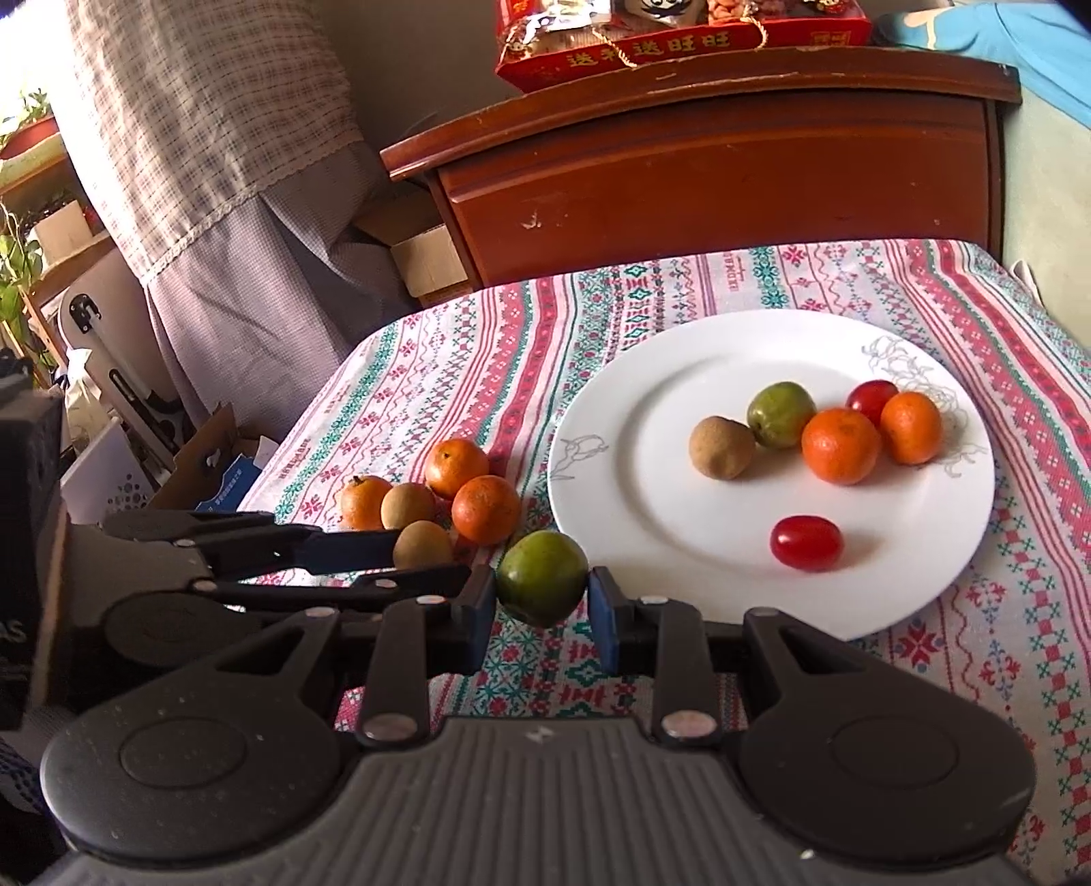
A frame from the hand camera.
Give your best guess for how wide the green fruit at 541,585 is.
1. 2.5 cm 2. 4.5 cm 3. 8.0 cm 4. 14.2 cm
1.
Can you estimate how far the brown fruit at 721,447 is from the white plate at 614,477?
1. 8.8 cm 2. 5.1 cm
2.
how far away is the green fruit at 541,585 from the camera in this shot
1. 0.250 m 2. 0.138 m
2.
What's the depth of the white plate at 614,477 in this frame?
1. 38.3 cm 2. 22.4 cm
2.
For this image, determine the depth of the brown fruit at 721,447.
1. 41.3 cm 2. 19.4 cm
2.
